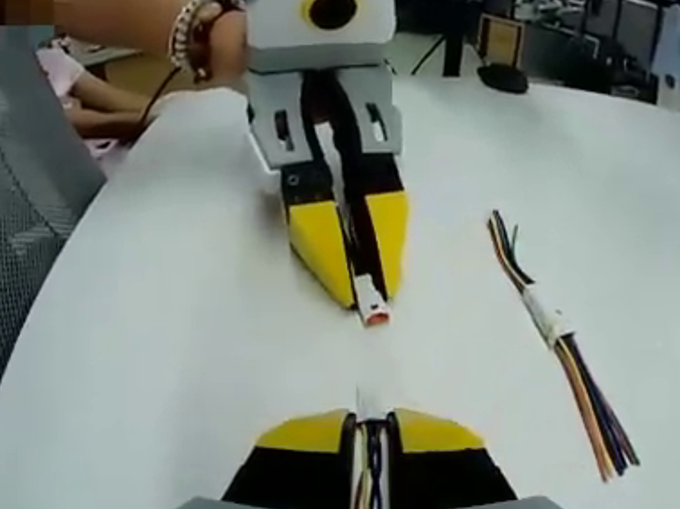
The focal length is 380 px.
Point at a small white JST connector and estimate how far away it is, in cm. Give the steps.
Location: (371, 304)
Edge pixels: (356, 276), (379, 323)
Span in pixels = sqrt((379 - 356)^2 + (323 - 276)^2) = 52 px
True span: about 2.3 cm
Distance = focal length * true span / span in pixels = 380 * 2.3 / 52 = 16.8 cm
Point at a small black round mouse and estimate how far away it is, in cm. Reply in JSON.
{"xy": [502, 78], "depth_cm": 49.6}
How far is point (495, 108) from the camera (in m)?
0.428
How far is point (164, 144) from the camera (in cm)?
32.2
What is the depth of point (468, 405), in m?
0.129
